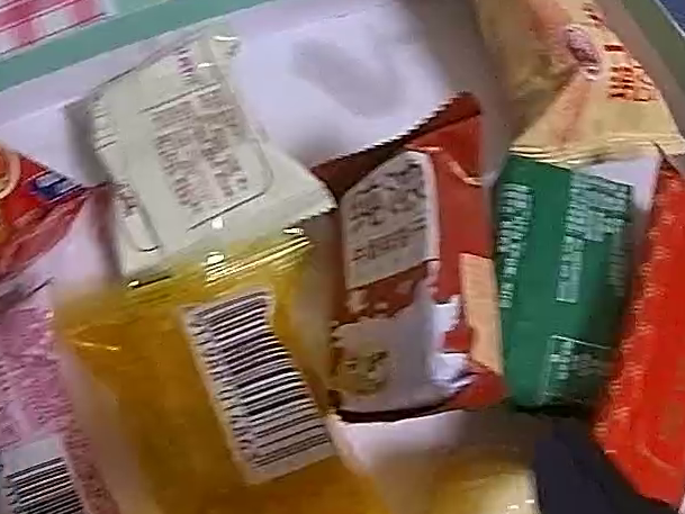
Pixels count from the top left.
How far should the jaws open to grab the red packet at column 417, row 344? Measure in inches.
About 1.6 inches.
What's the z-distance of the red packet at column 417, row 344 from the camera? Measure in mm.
About 157 millimeters.
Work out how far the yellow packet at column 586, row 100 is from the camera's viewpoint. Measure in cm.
About 18.6 centimeters.
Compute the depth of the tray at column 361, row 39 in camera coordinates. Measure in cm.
About 24.3 centimeters.
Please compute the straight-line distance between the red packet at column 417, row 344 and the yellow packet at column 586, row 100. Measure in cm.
About 9.2 centimeters.
